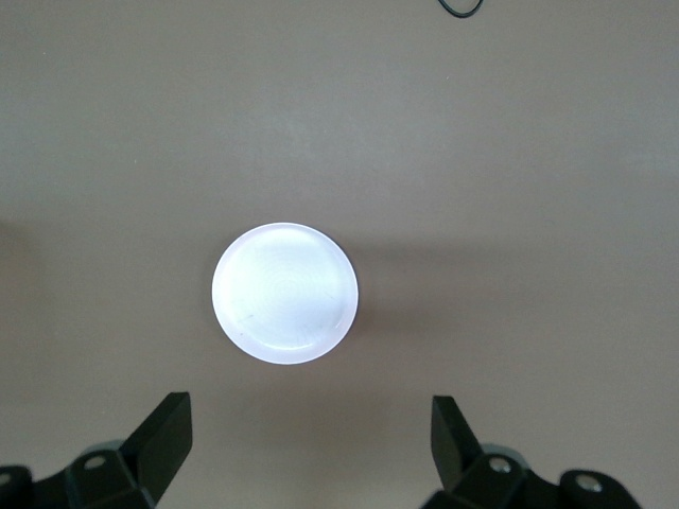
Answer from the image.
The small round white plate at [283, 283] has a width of 0.18 m.
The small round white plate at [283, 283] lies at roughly 0.54 m from the camera.
